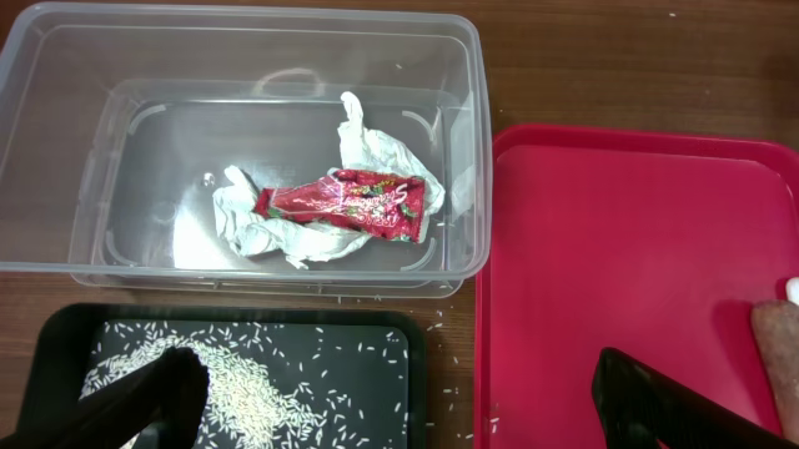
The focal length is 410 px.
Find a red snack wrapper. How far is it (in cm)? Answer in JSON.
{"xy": [367, 201], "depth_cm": 32.1}
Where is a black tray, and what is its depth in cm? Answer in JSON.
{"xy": [73, 331], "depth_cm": 30.0}
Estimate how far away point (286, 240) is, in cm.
31.7
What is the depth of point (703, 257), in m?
0.342
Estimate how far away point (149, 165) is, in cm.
36.1
